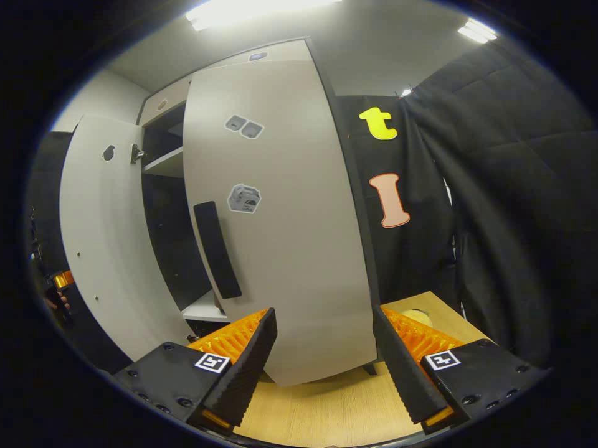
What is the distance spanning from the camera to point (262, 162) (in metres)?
0.29

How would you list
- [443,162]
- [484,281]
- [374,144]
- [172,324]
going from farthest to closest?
[374,144]
[443,162]
[484,281]
[172,324]

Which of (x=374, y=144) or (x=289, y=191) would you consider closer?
(x=289, y=191)

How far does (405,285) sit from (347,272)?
32.58 inches

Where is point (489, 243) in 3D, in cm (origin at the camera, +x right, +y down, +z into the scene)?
(80.8, 9.1, 54.5)

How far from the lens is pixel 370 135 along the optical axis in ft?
3.06

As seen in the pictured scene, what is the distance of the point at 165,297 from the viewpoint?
0.40 metres

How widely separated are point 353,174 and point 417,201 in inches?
31.24

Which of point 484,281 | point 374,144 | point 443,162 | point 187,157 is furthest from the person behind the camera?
point 374,144

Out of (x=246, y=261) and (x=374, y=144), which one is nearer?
(x=246, y=261)

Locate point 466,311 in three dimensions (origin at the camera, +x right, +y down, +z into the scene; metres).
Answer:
(0.876, 0.537, 0.671)

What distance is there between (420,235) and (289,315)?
87.8cm

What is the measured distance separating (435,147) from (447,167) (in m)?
0.15

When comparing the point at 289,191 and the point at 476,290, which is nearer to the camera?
the point at 289,191

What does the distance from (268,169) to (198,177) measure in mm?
117

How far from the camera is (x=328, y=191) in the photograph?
0.986ft

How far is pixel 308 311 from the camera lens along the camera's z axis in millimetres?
312

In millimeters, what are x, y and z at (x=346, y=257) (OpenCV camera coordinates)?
(76, 62, 310)

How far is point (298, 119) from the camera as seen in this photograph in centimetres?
28.8

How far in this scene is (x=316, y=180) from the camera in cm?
29.9

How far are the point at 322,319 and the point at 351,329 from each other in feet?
0.22

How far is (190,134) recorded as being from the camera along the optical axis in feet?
0.90

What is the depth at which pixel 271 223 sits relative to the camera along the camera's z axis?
0.983 ft
